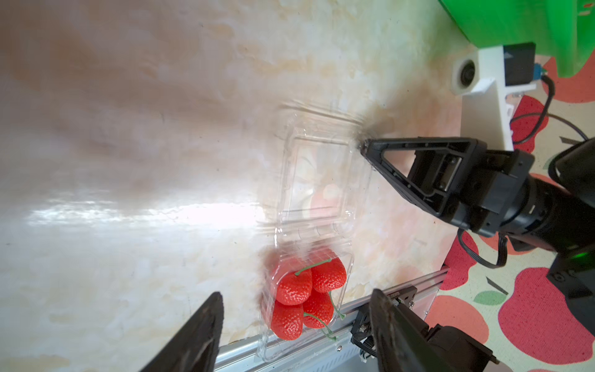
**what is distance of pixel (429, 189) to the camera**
Maybe 7.2 inches.

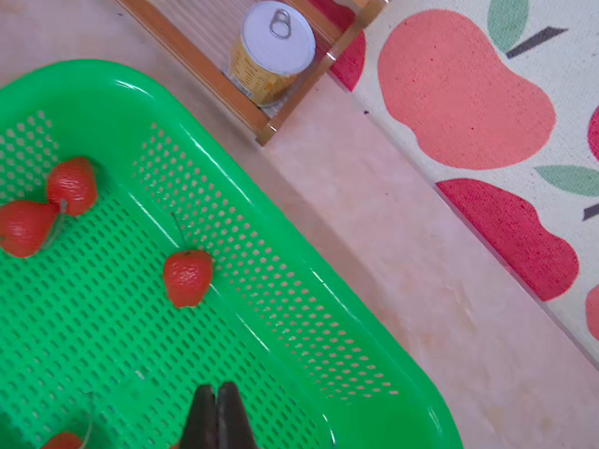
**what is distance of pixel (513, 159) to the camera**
Maybe 18.9 inches.

